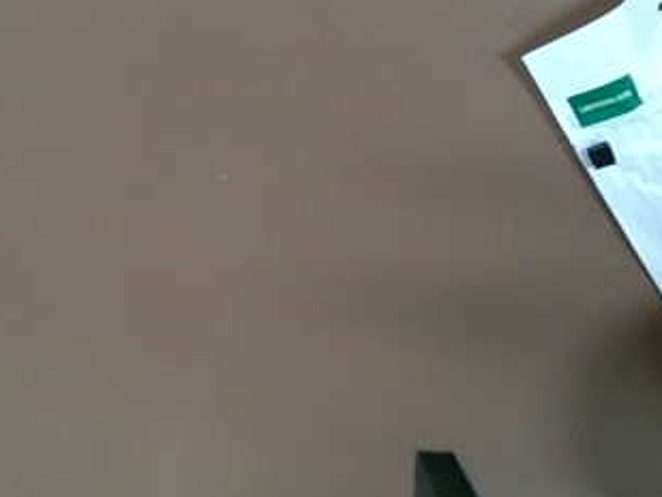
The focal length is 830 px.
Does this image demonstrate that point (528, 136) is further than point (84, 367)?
No

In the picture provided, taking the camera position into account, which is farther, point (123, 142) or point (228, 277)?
point (228, 277)

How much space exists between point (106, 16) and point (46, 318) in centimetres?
22.1

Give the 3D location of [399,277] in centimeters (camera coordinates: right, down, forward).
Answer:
(4.6, 1.9, 59.4)

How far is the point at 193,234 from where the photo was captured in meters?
0.570

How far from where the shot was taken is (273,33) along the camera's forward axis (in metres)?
0.524

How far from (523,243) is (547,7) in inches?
6.30

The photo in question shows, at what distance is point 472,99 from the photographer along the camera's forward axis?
552 mm

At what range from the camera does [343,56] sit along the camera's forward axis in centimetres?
53.4

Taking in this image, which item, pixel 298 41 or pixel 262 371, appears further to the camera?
pixel 262 371

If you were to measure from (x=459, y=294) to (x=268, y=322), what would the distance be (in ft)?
0.444

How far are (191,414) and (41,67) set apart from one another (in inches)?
10.84

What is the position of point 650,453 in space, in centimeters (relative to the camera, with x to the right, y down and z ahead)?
(23.4, 15.0, 66.2)

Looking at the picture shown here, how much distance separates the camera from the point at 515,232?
0.588m

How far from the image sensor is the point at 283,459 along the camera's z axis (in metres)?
0.642

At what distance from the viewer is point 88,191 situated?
1.813 feet

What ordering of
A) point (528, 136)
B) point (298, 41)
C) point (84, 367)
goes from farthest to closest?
point (84, 367) > point (528, 136) > point (298, 41)

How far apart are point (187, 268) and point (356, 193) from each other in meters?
0.129

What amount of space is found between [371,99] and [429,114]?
4.0 centimetres

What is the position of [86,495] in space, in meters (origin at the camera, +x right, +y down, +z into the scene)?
(-0.189, 0.191, 0.641)

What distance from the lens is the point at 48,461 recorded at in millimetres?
628

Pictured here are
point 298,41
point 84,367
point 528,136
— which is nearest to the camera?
point 298,41

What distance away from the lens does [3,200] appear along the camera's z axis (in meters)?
0.550
